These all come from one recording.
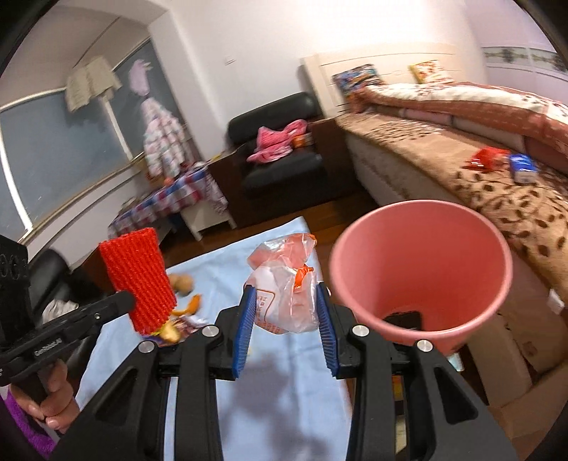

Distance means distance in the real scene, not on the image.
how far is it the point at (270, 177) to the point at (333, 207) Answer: 459 mm
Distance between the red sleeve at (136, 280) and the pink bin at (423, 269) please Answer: 407 mm
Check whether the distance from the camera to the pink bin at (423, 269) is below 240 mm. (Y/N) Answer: N
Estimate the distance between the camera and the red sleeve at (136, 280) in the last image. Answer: 155 mm
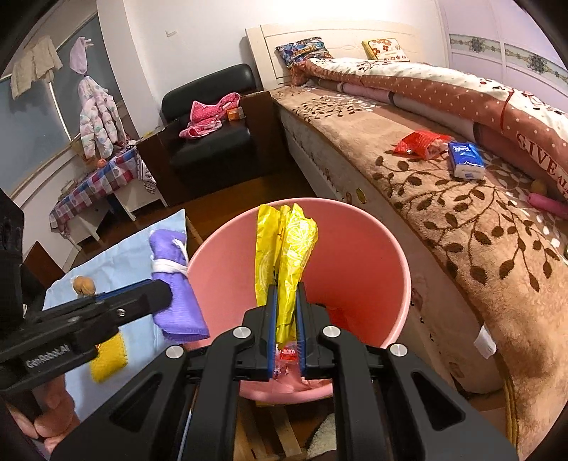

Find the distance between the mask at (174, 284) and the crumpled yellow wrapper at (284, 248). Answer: 79 mm
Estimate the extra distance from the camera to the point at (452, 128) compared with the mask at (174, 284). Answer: 212 mm
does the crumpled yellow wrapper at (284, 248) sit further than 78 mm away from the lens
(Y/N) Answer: Y
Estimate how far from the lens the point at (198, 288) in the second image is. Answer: 223 mm
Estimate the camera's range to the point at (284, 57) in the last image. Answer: 1304 mm
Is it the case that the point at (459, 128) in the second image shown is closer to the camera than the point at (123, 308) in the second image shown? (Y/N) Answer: N
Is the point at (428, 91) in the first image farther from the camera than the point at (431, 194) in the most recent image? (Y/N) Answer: Y
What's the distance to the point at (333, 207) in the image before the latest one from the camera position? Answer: 1410 mm
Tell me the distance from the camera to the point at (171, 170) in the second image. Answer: 1243 mm
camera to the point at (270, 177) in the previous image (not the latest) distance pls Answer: 1394 mm
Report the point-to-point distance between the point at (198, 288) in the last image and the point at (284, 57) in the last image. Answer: 1800 mm
